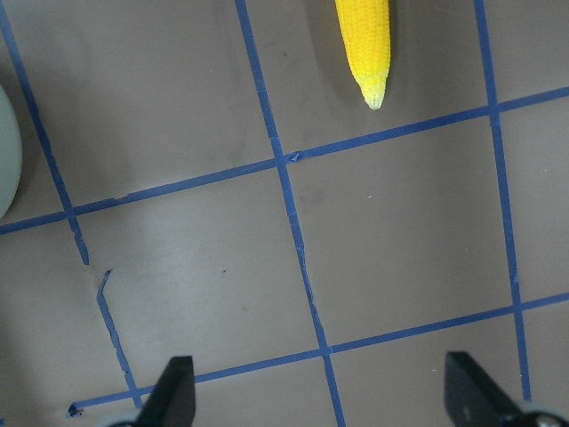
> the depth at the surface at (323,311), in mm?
Approximately 498 mm
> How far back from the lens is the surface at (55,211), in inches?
Approximately 18.3 in
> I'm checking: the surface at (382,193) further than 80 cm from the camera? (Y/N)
N
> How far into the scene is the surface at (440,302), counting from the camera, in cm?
Approximately 49.7 cm
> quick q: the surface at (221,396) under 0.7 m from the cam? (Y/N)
Y
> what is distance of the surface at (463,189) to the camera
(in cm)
Approximately 46.6 cm
